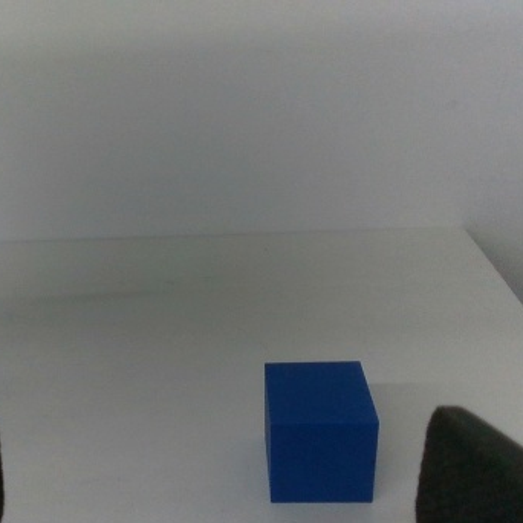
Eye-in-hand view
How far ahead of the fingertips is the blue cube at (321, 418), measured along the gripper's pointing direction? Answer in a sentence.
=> For the fingertips to be even with the blue cube at (321, 418), the arm must advance 17.8cm.
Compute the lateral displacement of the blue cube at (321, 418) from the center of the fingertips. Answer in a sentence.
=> Taken left-right from the claw, the blue cube at (321, 418) is located 6.1cm right.
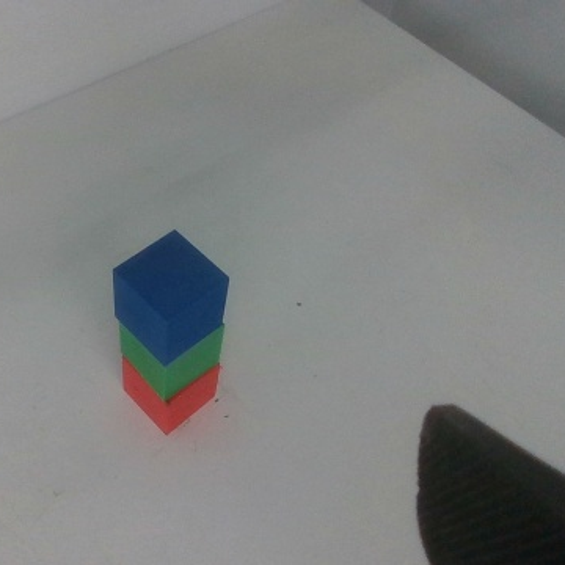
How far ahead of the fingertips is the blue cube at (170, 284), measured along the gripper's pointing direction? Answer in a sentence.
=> For the fingertips to be even with the blue cube at (170, 284), the arm must advance 29.3cm.
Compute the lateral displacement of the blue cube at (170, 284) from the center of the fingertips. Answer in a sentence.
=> Taken left-right from the claw, the blue cube at (170, 284) is located 0.8cm left.
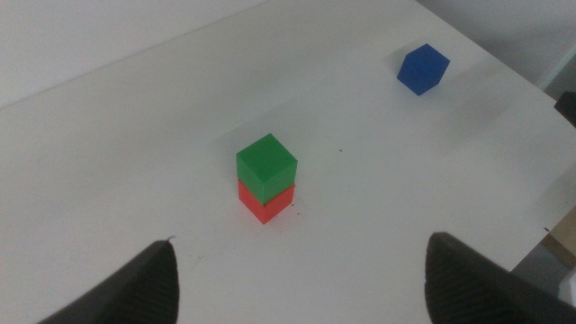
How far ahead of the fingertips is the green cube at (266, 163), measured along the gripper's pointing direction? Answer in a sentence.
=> For the fingertips to be even with the green cube at (266, 163), the arm must advance 31.4cm.
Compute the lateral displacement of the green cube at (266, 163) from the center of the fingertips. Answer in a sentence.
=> Taken left-right from the claw, the green cube at (266, 163) is located 2.6cm left.
